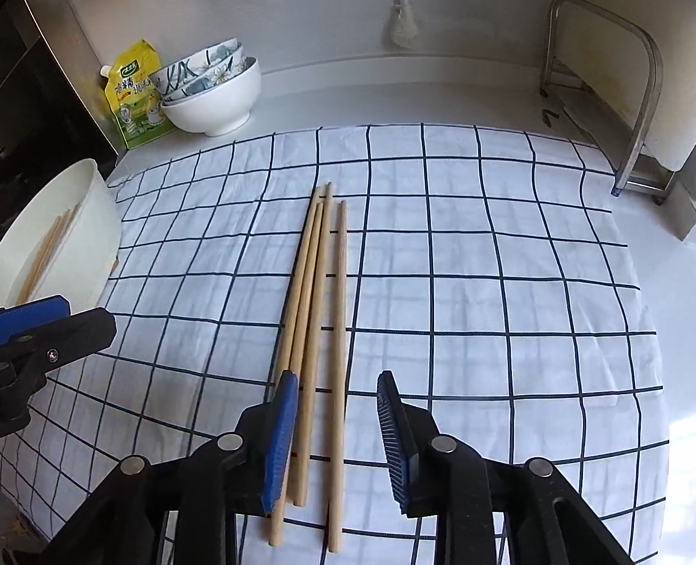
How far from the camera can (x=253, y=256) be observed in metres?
0.242

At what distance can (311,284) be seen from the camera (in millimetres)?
214

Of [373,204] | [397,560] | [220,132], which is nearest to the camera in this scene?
[397,560]

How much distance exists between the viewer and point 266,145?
0.296 m

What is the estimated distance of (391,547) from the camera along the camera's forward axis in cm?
12.3

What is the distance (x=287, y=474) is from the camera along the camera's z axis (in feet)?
0.494

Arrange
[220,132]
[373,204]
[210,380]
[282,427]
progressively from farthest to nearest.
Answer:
[220,132] → [373,204] → [210,380] → [282,427]

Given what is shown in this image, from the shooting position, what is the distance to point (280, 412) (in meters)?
0.091

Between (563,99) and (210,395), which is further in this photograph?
(563,99)

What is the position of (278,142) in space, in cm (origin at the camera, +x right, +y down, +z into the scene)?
(-6.7, -13.8, 29.1)

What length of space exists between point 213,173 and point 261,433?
0.299m

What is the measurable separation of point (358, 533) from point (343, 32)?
0.510m

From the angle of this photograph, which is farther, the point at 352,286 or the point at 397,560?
the point at 352,286

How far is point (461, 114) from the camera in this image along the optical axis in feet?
1.061

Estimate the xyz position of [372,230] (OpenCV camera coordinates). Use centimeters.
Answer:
(1.8, -3.9, 23.7)

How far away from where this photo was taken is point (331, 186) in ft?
0.870

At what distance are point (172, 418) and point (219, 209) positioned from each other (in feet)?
0.619

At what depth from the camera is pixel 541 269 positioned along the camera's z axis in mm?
196

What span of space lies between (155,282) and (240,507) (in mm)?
239

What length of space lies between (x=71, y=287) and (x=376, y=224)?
0.262m

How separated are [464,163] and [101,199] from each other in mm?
341

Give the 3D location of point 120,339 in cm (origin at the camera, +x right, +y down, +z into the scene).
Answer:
(-19.0, 4.4, 21.9)

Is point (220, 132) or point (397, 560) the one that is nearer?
point (397, 560)
